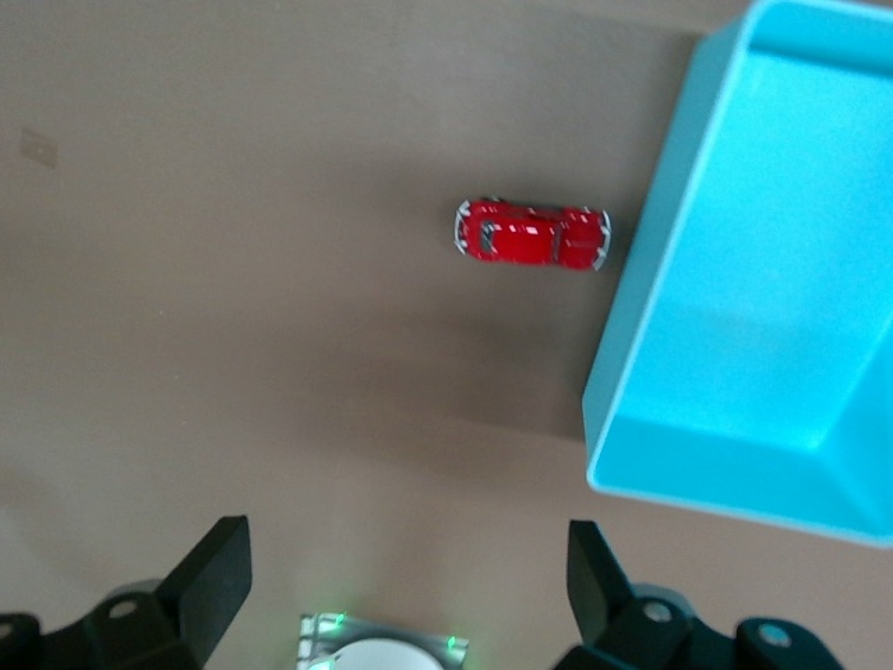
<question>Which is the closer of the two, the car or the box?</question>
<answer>the car</answer>
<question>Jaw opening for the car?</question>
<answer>0.044 m</answer>
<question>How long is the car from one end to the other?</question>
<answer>0.117 m</answer>
